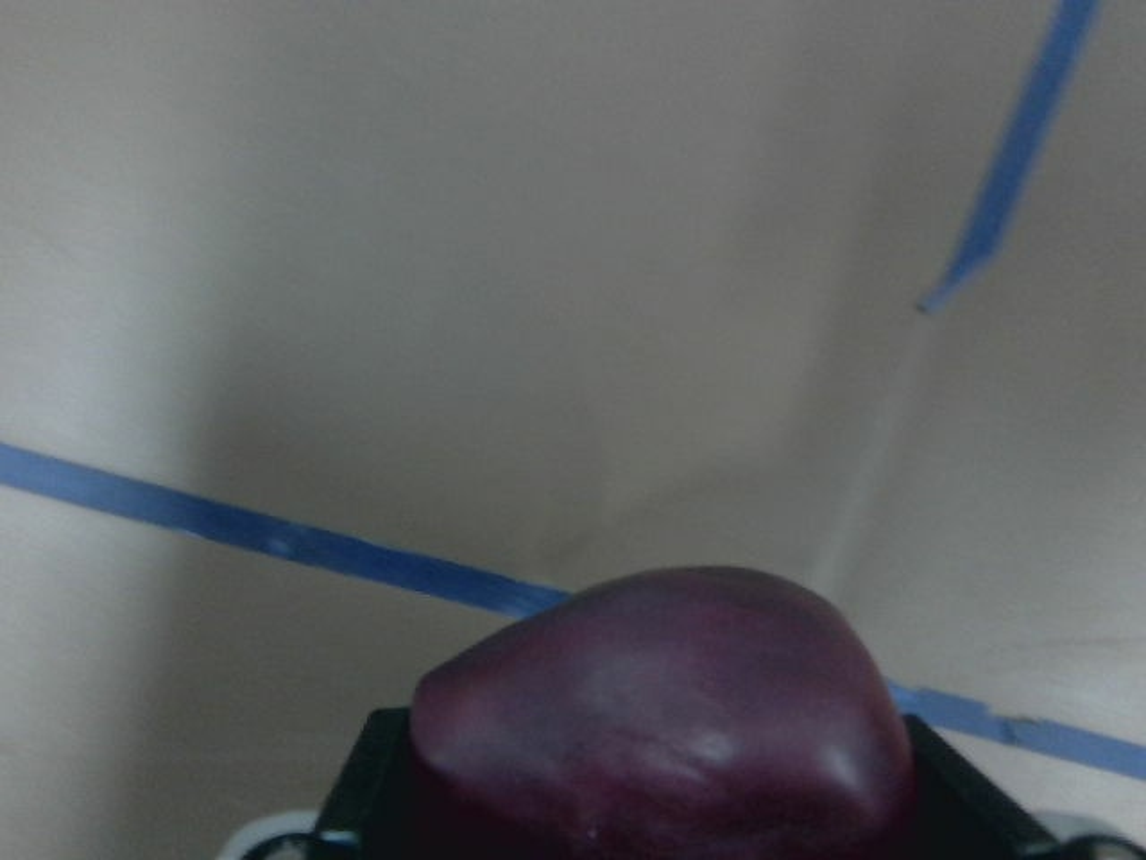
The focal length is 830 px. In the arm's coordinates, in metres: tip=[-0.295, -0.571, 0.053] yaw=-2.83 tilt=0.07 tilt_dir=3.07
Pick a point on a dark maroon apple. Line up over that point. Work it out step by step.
Dark maroon apple: pixel (690, 712)
Going straight down, the gripper lands at: (642, 731)
Error right in the picture ≈ 0.005 m
Error up in the picture ≈ 0.017 m
Picture right, in the arm's axes = (cos(yaw), sin(yaw)) = (cos(-2.83), sin(-2.83)) = (-0.952, -0.307)
Picture up, in the arm's axes = (-sin(yaw), cos(yaw)) = (0.307, -0.952)
Move = error right * picture right + error up * picture up = 0.005 * (-0.952, -0.307) + 0.017 * (0.307, -0.952) = (0.000, -0.018) m
Target = tip + move = (-0.295, -0.571) + (0.000, -0.018) = (-0.295, -0.589) m
Distance to move = sqrt(0.000^2 + (-0.018)^2) = 0.018 m
Lined up already (within 0.02 m)? 0.018 < 0.02, so yes
